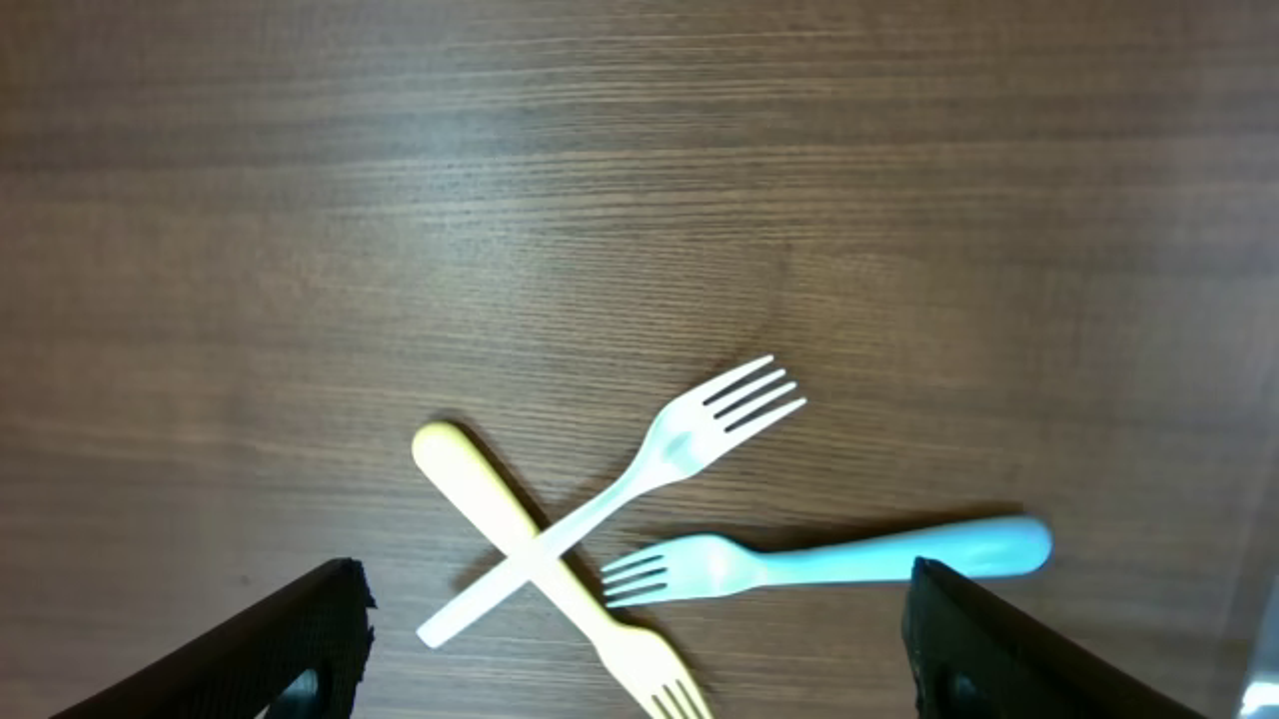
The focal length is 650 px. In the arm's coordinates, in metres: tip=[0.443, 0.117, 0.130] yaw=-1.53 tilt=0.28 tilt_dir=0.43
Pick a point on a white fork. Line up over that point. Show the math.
White fork: pixel (708, 420)
Going straight down, the gripper lands at: (683, 378)
Error right in the picture ≈ 0.009 m
Error up in the picture ≈ -0.014 m
Picture right, in the arm's axes = (cos(yaw), sin(yaw)) = (cos(-1.53), sin(-1.53)) = (0.041, -0.999)
Picture up, in the arm's axes = (-sin(yaw), cos(yaw)) = (0.999, 0.041)
Move = error right × picture right + error up × picture up = 0.009 × (0.041, -0.999) + (-0.014) × (0.999, 0.041) = (-0.014, -0.010) m
Goal = tip + move = (0.443, 0.117) + (-0.014, -0.010) = (0.429, 0.107) m
Length of the move = √((-0.014)² + (-0.010)²) = 0.017 m
Already lined up (within 0.02 m)? 0.017 < 0.02, so yes
